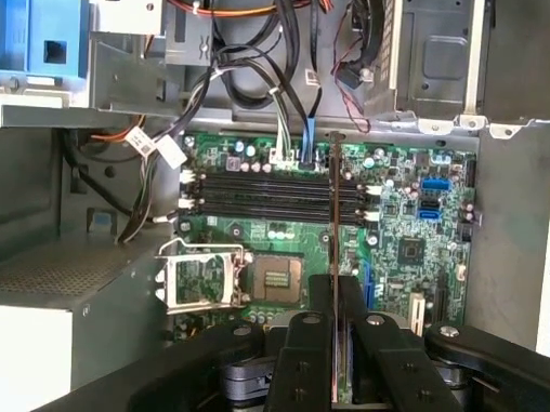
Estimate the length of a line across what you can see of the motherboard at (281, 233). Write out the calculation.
True size ≈ 24.2 cm
Endpoints: (179, 232), (471, 235)
Apparent size = √((471 - 179)² + (235 - 232)²) = 292 px
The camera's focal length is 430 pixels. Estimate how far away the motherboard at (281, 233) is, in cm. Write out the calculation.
Depth = focal length × true size / apparent size = 430 × 24.2 / 292 = 35.6 cm
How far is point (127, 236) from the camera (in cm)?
35.0
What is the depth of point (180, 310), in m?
0.342
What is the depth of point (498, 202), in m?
0.311
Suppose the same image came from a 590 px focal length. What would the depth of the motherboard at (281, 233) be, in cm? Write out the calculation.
Depth = focal length × true size / apparent size = 590 × 24.2 / 292 = 48.9 cm
